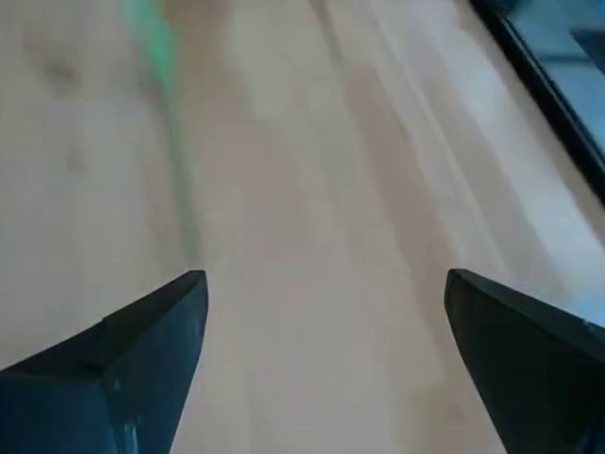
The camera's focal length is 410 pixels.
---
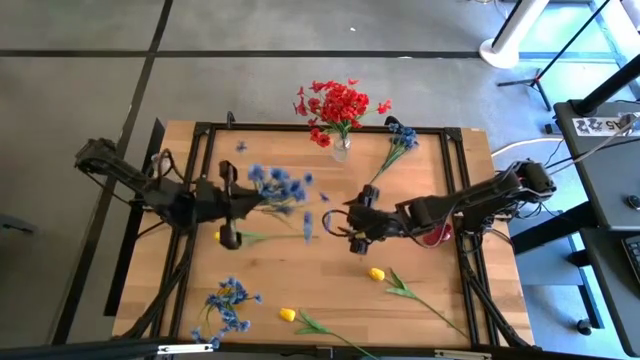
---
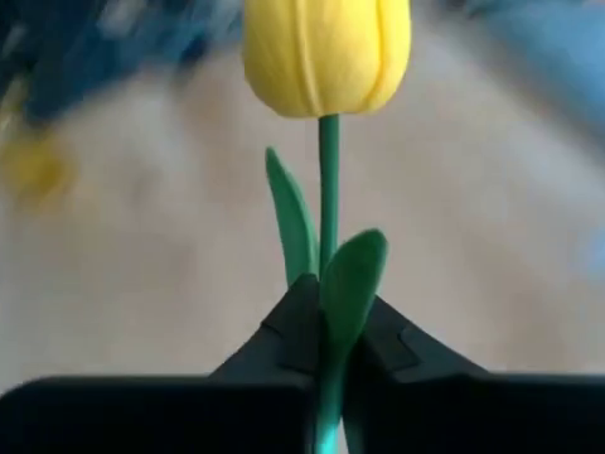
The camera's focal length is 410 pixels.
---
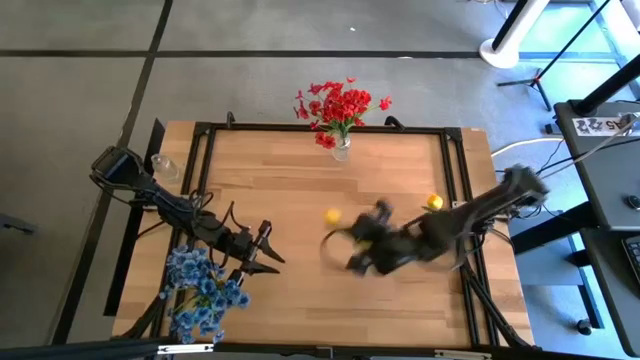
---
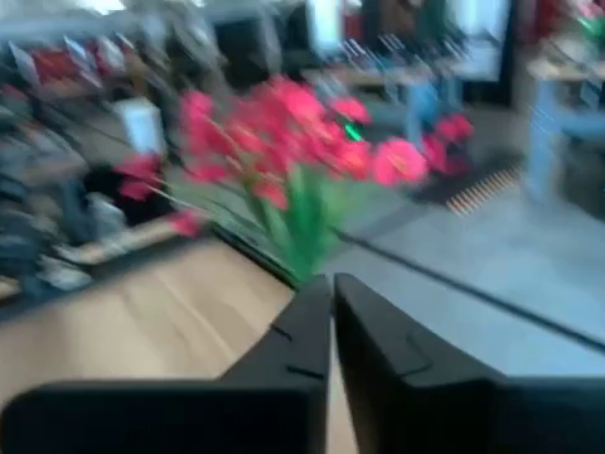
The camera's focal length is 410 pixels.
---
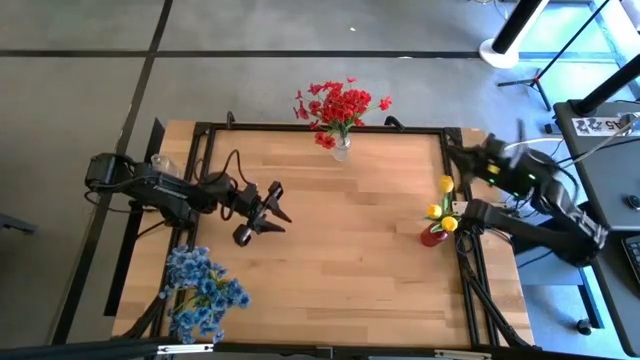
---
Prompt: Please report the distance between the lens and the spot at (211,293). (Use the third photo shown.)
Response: Relative to the camera, the spot at (211,293) sits at a depth of 33.6 centimeters.

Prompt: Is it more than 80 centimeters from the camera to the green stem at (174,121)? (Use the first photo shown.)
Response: nope

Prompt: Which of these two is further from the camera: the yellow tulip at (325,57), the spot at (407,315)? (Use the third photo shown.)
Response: Depth comparison of the yellow tulip at (325,57) and the spot at (407,315): the farther is the spot at (407,315).

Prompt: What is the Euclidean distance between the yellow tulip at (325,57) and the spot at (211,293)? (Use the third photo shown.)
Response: The straight-line distance between the yellow tulip at (325,57) and the spot at (211,293) is 27.4 centimeters.

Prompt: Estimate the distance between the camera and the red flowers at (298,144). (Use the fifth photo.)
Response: The image puts the red flowers at (298,144) at a depth of 35.5 centimeters.

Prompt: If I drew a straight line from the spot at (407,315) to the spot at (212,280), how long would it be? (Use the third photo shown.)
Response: Going straight from the spot at (407,315) to the spot at (212,280) covers 16.1 centimeters.

